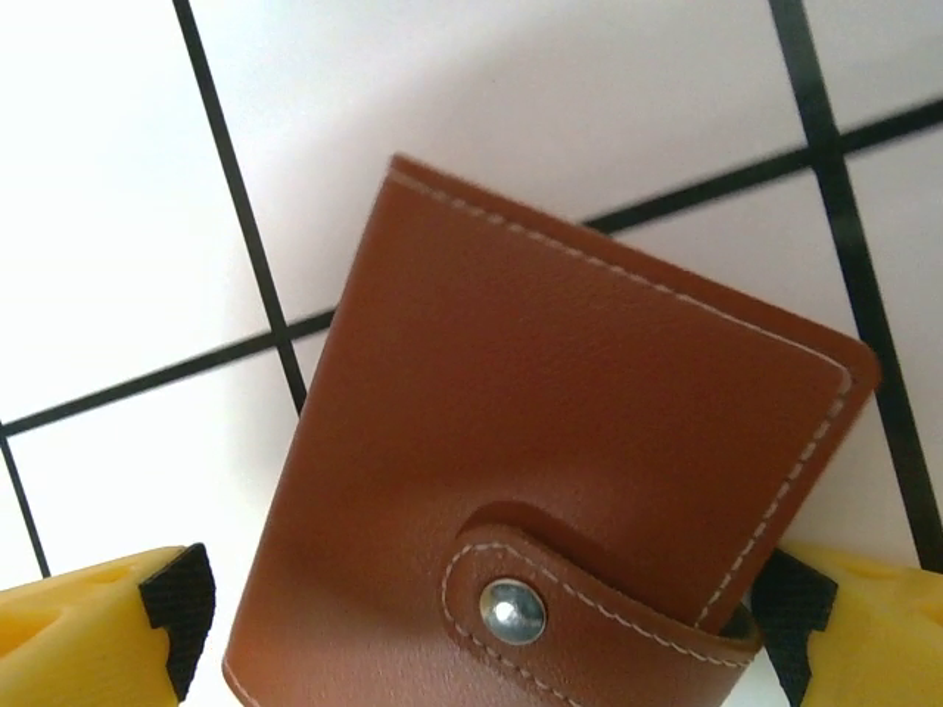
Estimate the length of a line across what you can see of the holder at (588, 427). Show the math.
Actual size ≈ 7.9 cm
Opposite edges: (300, 423), (831, 600)
Apparent size = sqrt((831 - 300)^2 + (600 - 423)^2) = 560 px
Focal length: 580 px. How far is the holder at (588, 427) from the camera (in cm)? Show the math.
Distance = focal length * actual size / apparent size = 580 * 7.9 / 560 = 8.2 cm
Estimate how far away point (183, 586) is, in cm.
8.5
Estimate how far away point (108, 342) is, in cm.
13.6
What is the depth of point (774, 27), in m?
0.08
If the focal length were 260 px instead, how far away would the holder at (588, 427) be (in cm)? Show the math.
Distance = focal length * actual size / apparent size = 260 * 7.9 / 560 = 3.7 cm
